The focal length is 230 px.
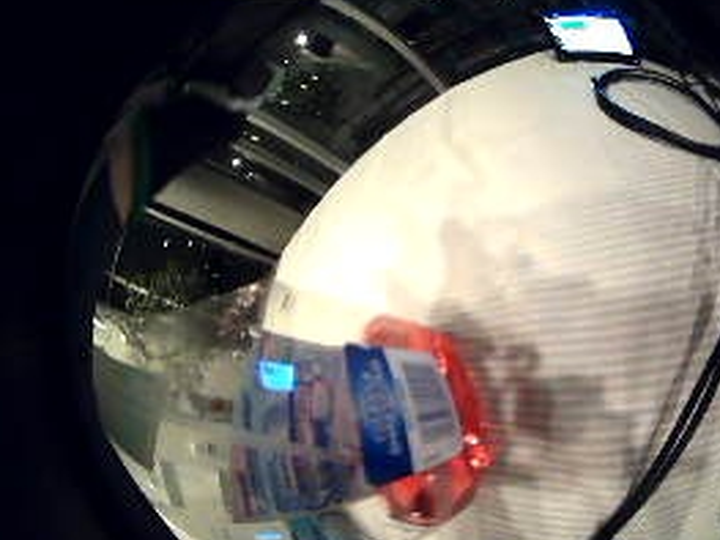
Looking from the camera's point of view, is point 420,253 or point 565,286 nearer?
point 565,286

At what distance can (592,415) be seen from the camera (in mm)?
48

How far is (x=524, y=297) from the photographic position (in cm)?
10.6

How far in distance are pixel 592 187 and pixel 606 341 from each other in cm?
10.2

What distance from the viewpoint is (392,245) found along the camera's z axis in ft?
0.761

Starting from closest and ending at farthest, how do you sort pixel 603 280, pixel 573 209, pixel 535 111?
1. pixel 603 280
2. pixel 573 209
3. pixel 535 111

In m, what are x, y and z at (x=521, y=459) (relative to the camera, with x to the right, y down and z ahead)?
(0.079, 0.102, 0.066)

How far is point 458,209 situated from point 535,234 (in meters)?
0.075

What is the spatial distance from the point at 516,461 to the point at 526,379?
0.050 meters

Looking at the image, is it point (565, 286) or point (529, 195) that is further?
point (529, 195)

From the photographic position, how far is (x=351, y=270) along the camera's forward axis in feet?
0.933

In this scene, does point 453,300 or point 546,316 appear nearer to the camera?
point 546,316

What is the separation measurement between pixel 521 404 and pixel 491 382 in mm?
23

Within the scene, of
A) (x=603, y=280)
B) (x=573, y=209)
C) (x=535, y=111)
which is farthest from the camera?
(x=535, y=111)

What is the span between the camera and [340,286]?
11.51 inches

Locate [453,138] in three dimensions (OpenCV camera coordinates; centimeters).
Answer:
(10.1, -16.4, 22.7)

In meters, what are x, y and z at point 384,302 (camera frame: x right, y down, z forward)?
(0.023, 0.031, 0.207)

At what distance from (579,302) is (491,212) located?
9.4cm

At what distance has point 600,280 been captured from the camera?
69 millimetres

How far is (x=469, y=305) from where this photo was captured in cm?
13.5

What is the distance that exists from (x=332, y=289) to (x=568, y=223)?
0.278m

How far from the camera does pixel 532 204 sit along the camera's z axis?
0.120 metres

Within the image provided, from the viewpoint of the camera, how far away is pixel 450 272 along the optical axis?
0.520ft
